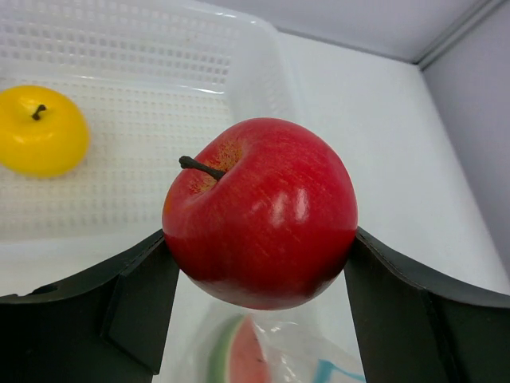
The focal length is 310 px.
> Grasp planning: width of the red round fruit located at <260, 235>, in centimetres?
7.0 centimetres.
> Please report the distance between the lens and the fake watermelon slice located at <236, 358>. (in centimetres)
31.3 centimetres.
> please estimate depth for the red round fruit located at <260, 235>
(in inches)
3.8 inches.
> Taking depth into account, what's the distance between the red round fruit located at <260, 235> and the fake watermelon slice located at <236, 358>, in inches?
10.5 inches.
